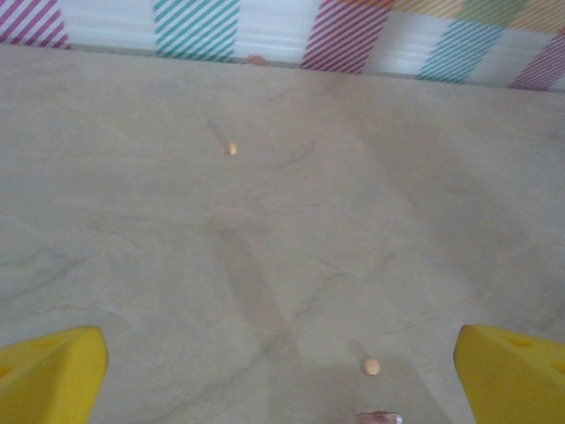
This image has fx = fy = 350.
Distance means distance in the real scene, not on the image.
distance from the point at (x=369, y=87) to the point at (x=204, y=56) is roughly 21 centimeters
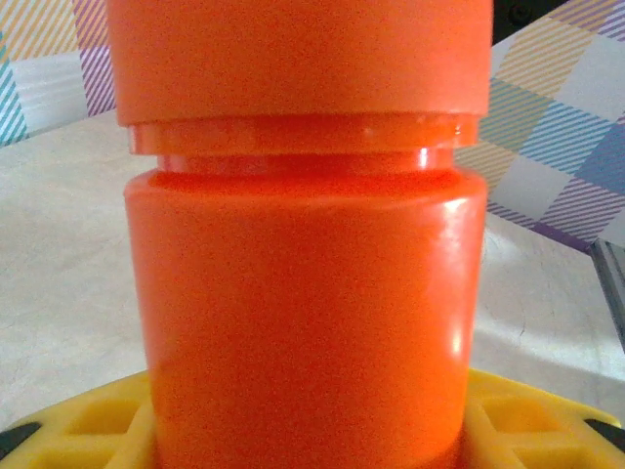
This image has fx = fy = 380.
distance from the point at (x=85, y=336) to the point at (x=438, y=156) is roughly 30 centimeters
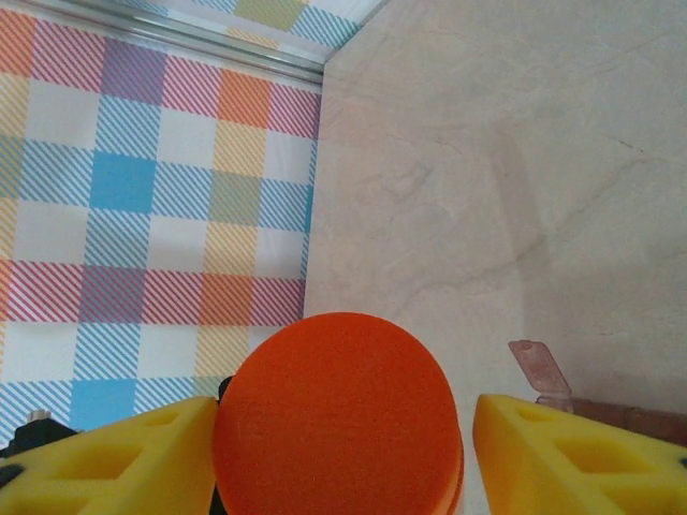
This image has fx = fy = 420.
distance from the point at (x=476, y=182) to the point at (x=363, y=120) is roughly 26 centimeters
